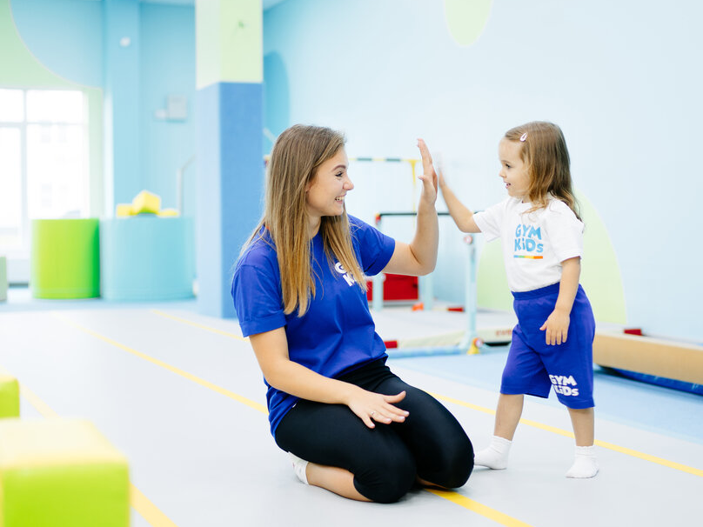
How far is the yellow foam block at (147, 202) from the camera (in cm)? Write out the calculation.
Edges: (131, 203), (161, 203)
Actual span ≈ 28.1 cm
Span in pixels = 161 - 131 = 30 px
Focal length ≈ 860 px
Depth = focal length * actual span / span in pixels = 860 * 28.1 / 30 = 805.5 cm
